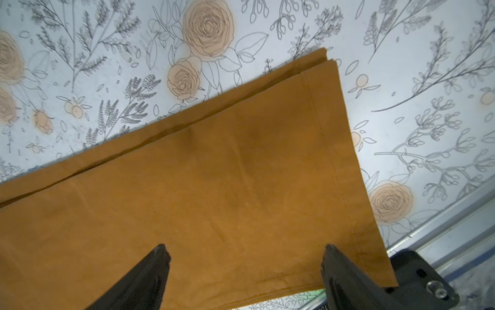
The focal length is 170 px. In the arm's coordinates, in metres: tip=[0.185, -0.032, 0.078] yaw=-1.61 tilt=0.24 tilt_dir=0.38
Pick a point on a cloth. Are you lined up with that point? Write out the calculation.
Cloth: at (234, 182)
Where the gripper would land: (252, 196)
Gap right in the image ~ -0.016 m
Gap up in the image ~ 0.011 m
Image right, in the arm's axes = (cos(yaw), sin(yaw)) = (cos(-1.61), sin(-1.61)) = (-0.039, -0.999)
Image up, in the arm's axes = (-sin(yaw), cos(yaw)) = (0.999, -0.039)
Move = gap right * image right + gap up * image up = -0.016 * (-0.039, -0.999) + 0.011 * (0.999, -0.039) = (0.012, 0.016) m
Target = tip + move = (0.185, -0.032) + (0.012, 0.016) = (0.197, -0.016) m
Length of the move = sqrt(0.012**2 + 0.016**2) = 0.02000 m
Lined up (within 0.02 m)? 0.02000 >= 0.02, so no
